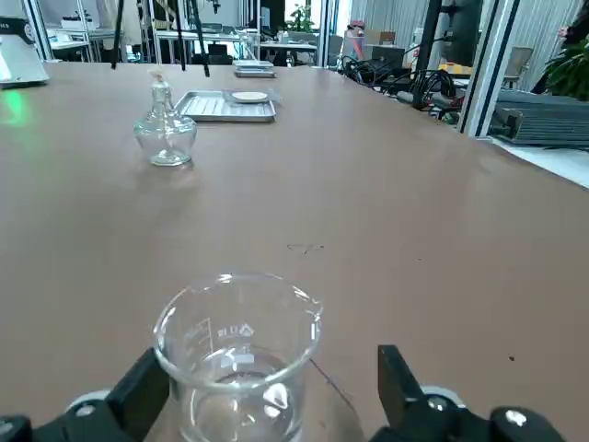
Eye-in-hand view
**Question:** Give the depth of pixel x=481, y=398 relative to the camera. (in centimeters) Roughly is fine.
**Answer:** Approx. 19cm.

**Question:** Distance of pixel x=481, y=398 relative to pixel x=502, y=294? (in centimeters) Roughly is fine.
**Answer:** Approx. 10cm.

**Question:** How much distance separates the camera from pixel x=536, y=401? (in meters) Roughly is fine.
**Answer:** Approx. 0.19m.

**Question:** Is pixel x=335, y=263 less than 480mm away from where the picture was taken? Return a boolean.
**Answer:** True

